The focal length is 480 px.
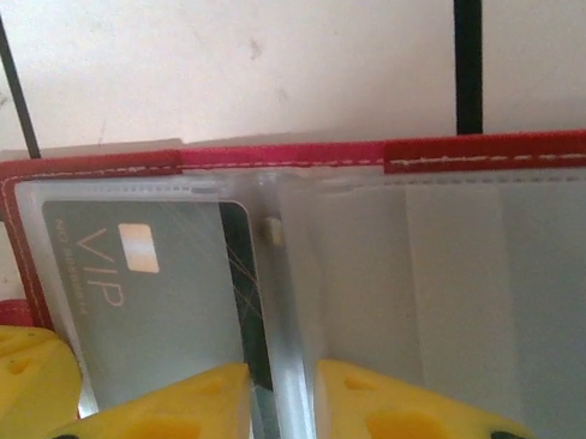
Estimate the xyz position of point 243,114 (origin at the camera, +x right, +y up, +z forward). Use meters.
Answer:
(-0.010, 0.020, 0.090)

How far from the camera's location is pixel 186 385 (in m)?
0.079

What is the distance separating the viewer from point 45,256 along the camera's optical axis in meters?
0.111

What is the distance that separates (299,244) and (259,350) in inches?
0.99

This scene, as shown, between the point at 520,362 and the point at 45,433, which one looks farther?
the point at 45,433

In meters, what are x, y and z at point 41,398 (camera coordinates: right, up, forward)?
(-0.057, -0.041, 0.105)

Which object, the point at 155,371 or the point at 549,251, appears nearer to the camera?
the point at 549,251

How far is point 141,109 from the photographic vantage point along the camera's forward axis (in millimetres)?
98

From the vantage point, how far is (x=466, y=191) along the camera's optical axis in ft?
0.235

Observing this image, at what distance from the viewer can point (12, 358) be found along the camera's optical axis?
109 millimetres

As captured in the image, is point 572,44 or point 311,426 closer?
point 572,44

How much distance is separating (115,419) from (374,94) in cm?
6.5

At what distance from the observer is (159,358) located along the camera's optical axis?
4.19 inches

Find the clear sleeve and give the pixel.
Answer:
[296,280]

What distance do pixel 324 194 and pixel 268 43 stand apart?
0.029 metres

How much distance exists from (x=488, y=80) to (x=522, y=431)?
50 mm

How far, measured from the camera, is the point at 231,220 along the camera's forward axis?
0.287 feet

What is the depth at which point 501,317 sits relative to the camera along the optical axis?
7.2 centimetres
